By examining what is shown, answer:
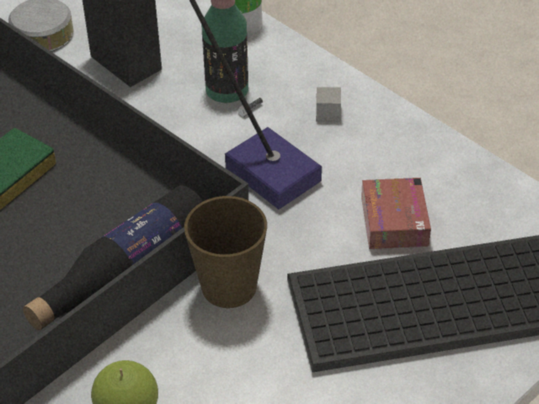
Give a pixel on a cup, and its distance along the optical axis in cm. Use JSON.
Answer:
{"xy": [224, 236], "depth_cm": 132.0}

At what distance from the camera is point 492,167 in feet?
4.784

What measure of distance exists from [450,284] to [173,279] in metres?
0.304

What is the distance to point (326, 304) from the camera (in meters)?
1.289

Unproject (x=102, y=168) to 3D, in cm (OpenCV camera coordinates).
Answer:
(-20.4, -4.1, 145.9)

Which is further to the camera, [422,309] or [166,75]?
[166,75]

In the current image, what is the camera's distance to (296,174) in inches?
55.56

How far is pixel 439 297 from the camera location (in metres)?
1.294

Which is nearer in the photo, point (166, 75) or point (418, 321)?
point (418, 321)

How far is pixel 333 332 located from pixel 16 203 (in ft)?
1.388

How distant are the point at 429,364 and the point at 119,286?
1.100 ft

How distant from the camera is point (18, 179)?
141.5cm

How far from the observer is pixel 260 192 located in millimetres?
1421

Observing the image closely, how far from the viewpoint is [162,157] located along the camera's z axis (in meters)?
1.437

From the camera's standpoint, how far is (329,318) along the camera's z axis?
4.184 ft

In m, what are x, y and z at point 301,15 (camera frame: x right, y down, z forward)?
(0.073, -0.418, 2.679)

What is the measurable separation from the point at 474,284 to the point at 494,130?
1147 millimetres

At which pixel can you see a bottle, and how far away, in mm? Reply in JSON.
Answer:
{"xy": [114, 255], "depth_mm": 1273}

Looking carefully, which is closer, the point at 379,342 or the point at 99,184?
the point at 379,342
